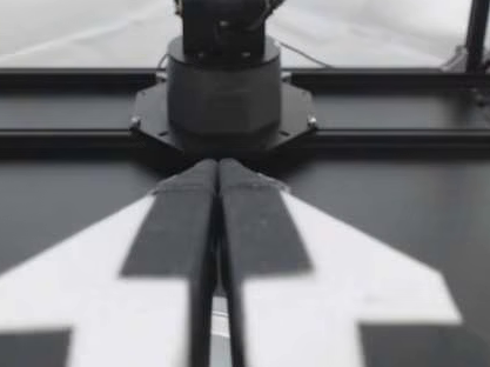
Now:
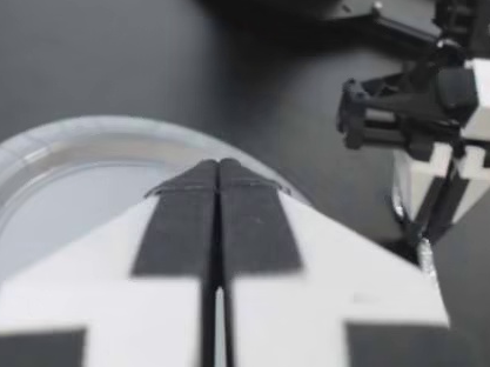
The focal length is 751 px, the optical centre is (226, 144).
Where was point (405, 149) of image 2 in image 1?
hidden
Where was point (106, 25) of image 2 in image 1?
[70, 225]
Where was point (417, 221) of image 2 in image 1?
hidden
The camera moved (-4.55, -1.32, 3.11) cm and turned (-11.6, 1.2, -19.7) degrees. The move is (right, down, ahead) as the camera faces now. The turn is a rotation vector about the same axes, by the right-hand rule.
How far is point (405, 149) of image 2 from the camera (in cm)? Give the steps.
Same point in image 1: hidden, so can't triangulate
Depth ≈ 47.2 cm
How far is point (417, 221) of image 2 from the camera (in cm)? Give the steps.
Same point in image 1: hidden, so can't triangulate
Depth ≈ 49.7 cm
